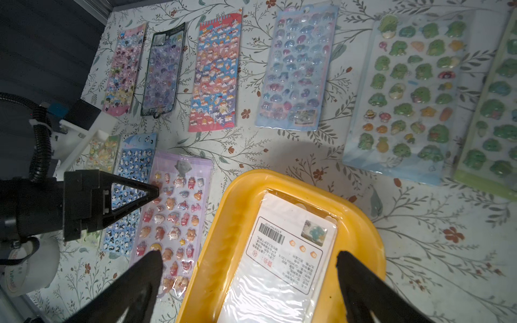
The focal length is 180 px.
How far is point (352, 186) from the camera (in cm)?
22.4
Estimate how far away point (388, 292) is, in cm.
6.7
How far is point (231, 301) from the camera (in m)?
0.234
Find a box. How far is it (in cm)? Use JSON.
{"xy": [240, 190], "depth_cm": 22.2}
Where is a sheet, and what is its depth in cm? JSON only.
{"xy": [291, 252], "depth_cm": 22.4}
